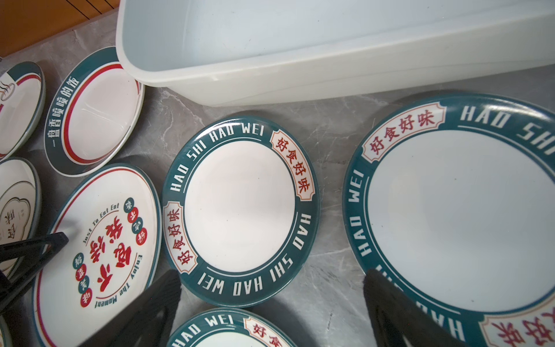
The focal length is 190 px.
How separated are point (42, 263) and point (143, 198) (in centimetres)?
13.7

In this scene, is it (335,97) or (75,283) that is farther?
(75,283)

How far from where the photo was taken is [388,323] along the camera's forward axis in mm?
79

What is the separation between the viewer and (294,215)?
19.4 centimetres

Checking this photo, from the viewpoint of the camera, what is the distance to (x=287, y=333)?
0.180m

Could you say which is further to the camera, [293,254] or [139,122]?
[139,122]

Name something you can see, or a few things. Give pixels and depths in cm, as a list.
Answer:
- empty white plastic bin (270,81): 16.4 cm

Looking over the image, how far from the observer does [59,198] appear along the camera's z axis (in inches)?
12.23

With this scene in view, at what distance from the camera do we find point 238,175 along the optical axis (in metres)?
0.228

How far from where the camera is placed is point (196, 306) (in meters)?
0.212

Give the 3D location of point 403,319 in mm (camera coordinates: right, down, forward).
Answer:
(46, 49, 68)

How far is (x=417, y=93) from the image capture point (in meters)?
0.191

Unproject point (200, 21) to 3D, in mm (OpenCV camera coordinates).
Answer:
(-105, -203, 288)

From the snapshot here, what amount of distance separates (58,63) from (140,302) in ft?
1.844

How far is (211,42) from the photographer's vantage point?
27.6 cm

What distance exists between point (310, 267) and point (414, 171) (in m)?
0.126

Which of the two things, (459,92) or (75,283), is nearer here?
(459,92)

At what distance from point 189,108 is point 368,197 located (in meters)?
0.246
